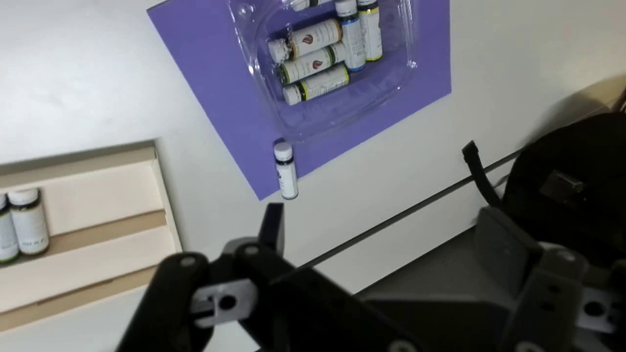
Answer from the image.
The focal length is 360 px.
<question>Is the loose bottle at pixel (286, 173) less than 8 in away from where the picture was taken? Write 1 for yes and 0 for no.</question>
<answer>0</answer>
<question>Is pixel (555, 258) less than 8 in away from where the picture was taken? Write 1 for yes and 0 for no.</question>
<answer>1</answer>
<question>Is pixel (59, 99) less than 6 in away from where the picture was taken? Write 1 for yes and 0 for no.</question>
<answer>0</answer>
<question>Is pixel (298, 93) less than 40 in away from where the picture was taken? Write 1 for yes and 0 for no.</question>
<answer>1</answer>
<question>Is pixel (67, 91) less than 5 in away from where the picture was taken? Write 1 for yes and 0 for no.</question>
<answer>0</answer>
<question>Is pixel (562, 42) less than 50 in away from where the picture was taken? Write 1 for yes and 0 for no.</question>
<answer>1</answer>
